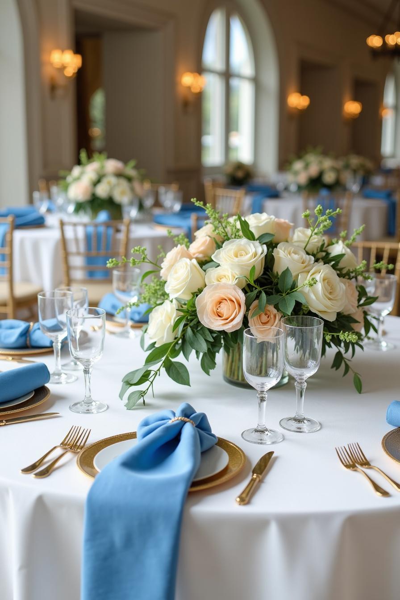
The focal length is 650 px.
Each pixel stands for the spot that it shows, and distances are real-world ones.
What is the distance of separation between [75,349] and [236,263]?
1.25 feet

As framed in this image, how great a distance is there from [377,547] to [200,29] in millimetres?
9037

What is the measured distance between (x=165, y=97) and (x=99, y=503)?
8.32m

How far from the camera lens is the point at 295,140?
1198 cm

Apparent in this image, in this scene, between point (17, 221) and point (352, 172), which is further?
point (352, 172)

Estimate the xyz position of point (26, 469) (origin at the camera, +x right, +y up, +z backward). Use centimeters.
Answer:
(-30, -29, -110)

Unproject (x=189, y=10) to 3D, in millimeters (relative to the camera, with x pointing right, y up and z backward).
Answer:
(-143, 3963, -8844)

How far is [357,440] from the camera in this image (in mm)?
1247

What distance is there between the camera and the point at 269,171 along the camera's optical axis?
1144 centimetres

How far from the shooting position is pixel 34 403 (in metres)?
1.40

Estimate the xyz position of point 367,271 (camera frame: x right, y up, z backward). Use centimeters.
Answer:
(54, 9, -208)

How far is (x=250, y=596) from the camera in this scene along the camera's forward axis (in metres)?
1.01

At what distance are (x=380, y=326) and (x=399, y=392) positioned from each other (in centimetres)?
44

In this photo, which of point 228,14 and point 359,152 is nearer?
point 228,14

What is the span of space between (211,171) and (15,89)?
4.30m

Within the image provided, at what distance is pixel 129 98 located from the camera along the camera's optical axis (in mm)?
9000

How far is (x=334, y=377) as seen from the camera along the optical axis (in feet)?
5.27

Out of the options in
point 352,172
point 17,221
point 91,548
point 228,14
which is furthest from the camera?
point 228,14

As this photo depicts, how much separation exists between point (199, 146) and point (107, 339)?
7861mm

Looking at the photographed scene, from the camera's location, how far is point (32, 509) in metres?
1.05

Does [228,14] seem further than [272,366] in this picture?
Yes

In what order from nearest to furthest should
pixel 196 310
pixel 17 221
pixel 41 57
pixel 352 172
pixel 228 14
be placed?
1. pixel 196 310
2. pixel 17 221
3. pixel 41 57
4. pixel 352 172
5. pixel 228 14

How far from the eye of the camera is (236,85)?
36.0ft
